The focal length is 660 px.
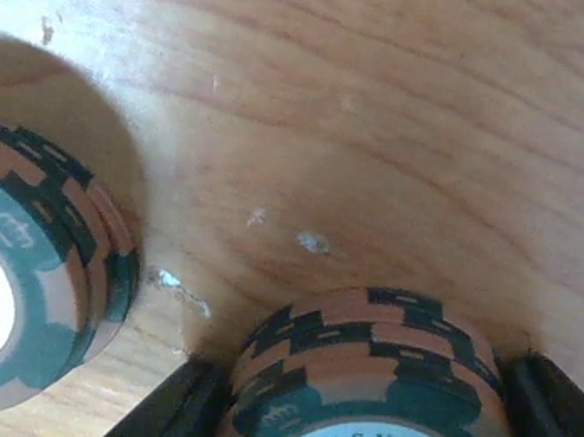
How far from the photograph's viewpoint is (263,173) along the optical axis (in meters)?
0.080

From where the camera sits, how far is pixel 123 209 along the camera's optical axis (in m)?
0.085

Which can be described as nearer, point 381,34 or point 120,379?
point 381,34

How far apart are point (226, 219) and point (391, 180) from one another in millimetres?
21

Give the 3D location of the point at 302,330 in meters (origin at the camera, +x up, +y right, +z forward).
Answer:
(-0.014, 0.001, 0.084)

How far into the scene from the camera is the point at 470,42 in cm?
6.9

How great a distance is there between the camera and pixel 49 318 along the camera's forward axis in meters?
0.076

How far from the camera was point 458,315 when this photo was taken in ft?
0.290

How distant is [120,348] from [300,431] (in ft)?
0.121

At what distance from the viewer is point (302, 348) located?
81 millimetres

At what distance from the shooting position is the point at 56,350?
7.9cm

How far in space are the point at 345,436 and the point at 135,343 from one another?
0.115 feet

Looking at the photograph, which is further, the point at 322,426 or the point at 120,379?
the point at 120,379

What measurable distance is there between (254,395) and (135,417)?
1.3cm

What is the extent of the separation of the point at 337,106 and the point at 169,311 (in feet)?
0.125

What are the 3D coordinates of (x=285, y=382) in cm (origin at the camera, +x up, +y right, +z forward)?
(-1.9, -0.1, 7.8)

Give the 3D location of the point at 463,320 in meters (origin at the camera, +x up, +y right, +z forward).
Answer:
(-0.014, 0.023, 0.088)

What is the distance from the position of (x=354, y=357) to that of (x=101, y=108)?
4.1 cm

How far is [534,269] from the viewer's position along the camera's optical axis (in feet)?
0.277

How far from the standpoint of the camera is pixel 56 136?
3.14 inches
